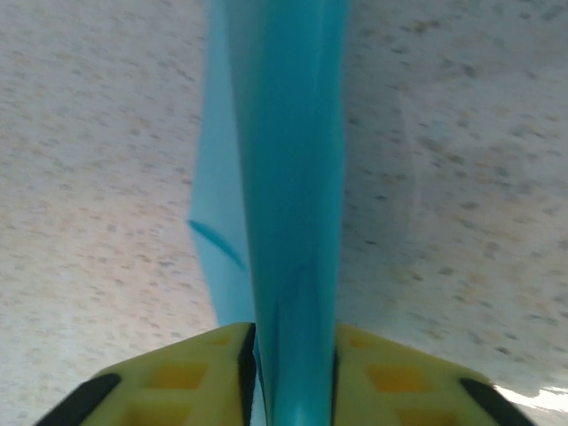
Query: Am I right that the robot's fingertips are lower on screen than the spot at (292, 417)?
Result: no
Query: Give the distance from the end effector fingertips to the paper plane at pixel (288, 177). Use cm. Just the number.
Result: 5.6
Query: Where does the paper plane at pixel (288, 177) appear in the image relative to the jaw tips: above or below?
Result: above
